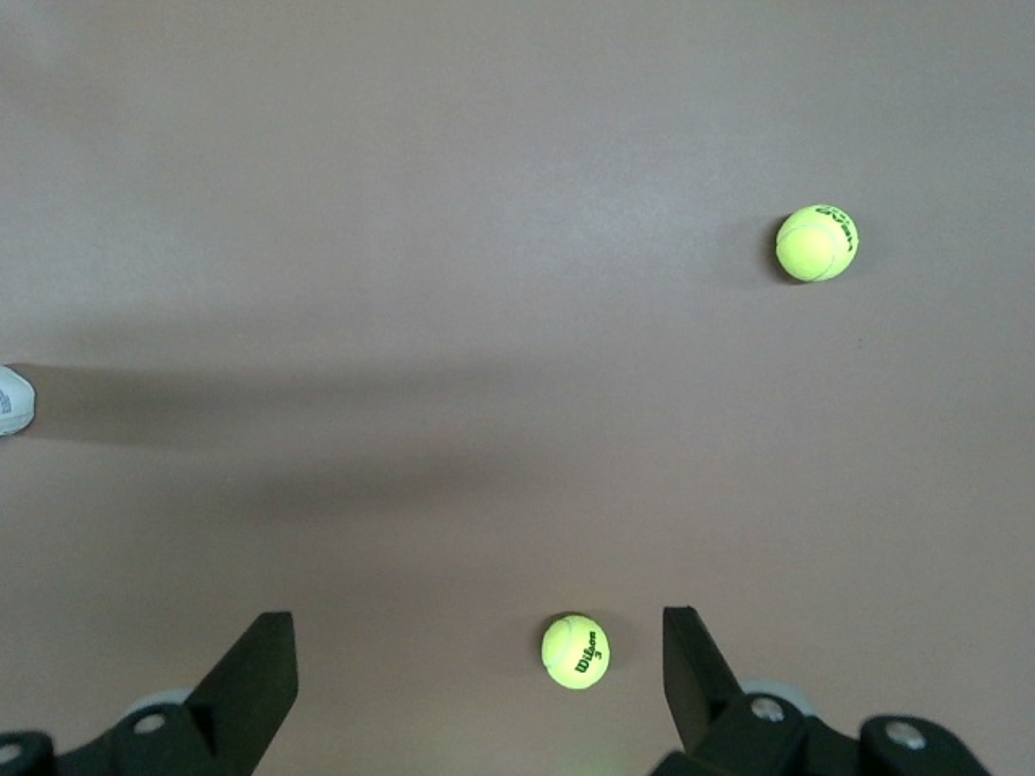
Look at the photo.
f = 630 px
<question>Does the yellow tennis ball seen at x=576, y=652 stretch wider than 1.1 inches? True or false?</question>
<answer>true</answer>
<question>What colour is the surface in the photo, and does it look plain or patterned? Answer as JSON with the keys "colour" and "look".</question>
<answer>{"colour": "grey-brown", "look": "plain"}</answer>
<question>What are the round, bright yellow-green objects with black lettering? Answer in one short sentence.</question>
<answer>They are tennis balls.</answer>
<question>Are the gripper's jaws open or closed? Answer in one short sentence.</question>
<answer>The gripper's jaws are open.</answer>
